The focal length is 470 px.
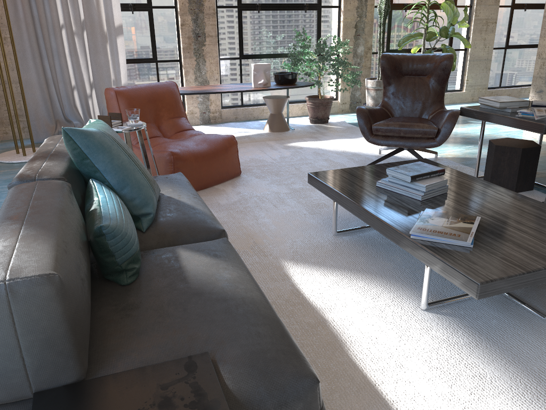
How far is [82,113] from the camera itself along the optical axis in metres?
5.55

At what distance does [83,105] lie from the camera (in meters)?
5.39

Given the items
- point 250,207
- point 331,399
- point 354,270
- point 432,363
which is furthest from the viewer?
point 250,207

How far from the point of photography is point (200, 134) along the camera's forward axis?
4007mm

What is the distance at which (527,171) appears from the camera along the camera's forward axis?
137 inches

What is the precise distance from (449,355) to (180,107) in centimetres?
310

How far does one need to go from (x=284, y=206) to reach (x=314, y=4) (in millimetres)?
4090

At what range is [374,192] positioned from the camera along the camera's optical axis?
2625 millimetres

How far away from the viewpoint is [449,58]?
4178 millimetres

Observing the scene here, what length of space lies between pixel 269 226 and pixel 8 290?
2035 millimetres

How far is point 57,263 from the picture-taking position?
1.13 metres

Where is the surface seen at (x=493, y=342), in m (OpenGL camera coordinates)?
(0.87, -0.54, -1.87)

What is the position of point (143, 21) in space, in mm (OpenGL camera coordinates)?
(-1560, 2209, -5703)

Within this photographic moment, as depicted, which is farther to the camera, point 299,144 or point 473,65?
point 473,65

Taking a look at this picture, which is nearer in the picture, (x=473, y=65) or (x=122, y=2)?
(x=122, y=2)

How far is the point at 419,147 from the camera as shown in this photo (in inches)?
150

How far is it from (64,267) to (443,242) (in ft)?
4.90

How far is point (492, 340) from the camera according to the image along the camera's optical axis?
1.88 meters

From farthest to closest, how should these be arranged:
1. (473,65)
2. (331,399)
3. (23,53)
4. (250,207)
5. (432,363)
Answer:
1. (473,65)
2. (23,53)
3. (250,207)
4. (432,363)
5. (331,399)

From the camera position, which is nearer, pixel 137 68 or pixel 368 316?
pixel 368 316

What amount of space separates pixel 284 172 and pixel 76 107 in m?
2.85

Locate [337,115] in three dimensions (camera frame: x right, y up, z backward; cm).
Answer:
(92, 128, -676)

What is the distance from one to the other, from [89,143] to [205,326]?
0.98 metres
